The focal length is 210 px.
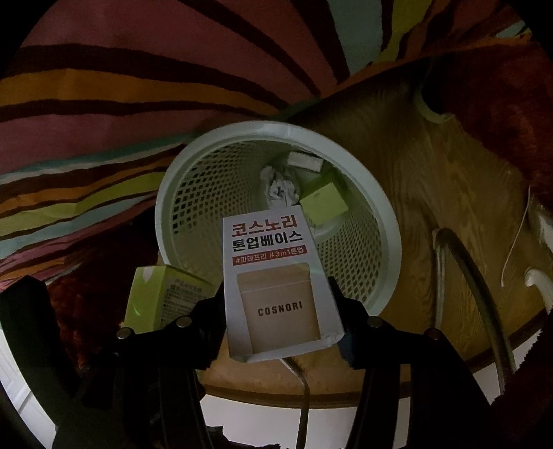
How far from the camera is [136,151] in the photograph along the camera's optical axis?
0.114 metres

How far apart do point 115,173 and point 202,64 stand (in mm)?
108

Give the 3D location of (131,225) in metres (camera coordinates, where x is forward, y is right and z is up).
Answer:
(0.310, -0.264, 0.005)

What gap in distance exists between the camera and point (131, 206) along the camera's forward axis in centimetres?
20.8

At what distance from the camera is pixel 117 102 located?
63mm

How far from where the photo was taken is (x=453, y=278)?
1.178 ft

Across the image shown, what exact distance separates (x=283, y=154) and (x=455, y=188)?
34.5 centimetres

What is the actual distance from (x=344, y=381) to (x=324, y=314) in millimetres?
758

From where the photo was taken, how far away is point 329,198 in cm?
29.7

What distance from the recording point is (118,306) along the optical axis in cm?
22.8

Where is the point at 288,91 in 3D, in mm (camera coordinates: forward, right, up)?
(153, 7, 115)

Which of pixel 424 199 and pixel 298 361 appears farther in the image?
pixel 298 361

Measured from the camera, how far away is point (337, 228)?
1.149 ft

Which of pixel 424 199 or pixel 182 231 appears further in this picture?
pixel 424 199

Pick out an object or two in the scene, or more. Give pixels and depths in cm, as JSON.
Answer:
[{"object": "smaller green box", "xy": [323, 204], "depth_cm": 30.5}, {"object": "white carton", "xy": [277, 273], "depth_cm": 10.6}]

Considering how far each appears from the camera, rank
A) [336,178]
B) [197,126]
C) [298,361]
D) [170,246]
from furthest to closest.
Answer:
[298,361] → [336,178] → [170,246] → [197,126]

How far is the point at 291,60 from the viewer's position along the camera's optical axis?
0.103m

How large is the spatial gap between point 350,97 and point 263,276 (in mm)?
347
